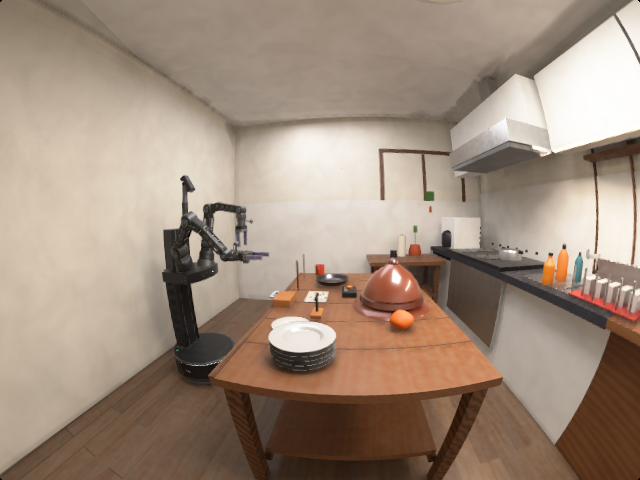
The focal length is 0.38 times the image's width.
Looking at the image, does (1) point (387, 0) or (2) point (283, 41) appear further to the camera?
(2) point (283, 41)

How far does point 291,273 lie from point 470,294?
103.24 inches

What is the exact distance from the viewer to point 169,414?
1.165m

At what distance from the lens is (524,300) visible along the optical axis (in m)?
1.303

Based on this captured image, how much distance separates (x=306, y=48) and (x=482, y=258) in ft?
8.525

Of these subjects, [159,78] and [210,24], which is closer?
[210,24]

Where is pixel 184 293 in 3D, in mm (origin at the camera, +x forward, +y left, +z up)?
(1790, 1155, -456)

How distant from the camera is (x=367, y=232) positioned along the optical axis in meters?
3.593

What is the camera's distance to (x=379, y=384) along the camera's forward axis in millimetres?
676

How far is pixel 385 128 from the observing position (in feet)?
11.214

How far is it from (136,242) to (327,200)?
8.772ft

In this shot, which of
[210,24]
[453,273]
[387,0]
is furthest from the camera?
[453,273]

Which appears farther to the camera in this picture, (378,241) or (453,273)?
(378,241)

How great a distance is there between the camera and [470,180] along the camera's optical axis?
3.320 meters

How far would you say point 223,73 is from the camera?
6.631ft

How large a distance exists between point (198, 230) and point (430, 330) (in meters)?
1.419

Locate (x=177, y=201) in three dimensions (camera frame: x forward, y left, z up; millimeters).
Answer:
(2361, 1608, 434)

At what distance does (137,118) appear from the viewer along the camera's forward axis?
158.5 centimetres

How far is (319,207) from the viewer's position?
364.4cm

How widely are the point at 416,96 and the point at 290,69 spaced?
5.480 ft

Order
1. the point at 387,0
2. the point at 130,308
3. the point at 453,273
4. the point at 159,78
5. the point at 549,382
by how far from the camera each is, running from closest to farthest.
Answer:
the point at 549,382 < the point at 387,0 < the point at 130,308 < the point at 159,78 < the point at 453,273

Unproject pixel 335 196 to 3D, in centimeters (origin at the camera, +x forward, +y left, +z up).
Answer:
(361.5, -23.6, 66.3)

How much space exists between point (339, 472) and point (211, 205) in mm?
2051
